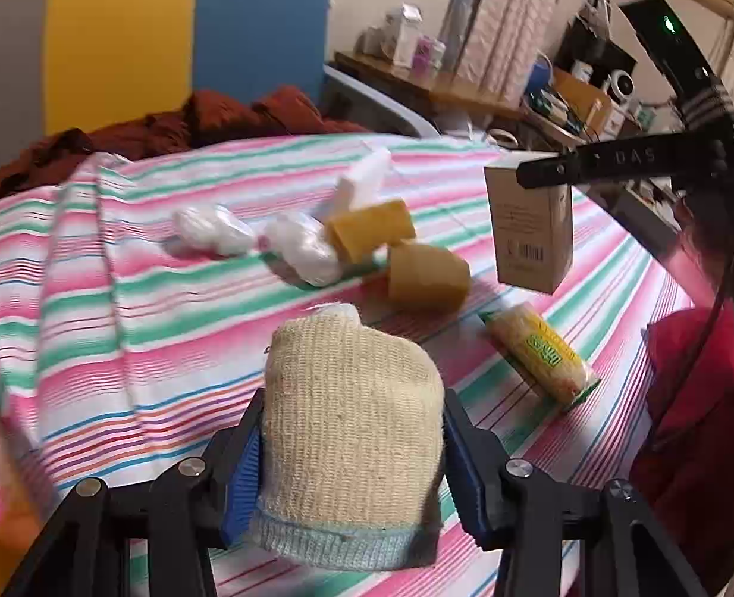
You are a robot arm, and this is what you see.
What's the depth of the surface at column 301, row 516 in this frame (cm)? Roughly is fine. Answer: 8 cm
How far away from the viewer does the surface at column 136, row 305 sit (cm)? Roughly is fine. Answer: 22 cm
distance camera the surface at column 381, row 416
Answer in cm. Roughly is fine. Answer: 9 cm
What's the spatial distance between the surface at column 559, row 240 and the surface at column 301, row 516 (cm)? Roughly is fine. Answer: 24 cm
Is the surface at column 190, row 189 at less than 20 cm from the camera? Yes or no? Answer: No
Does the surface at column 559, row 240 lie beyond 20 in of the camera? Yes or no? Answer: No
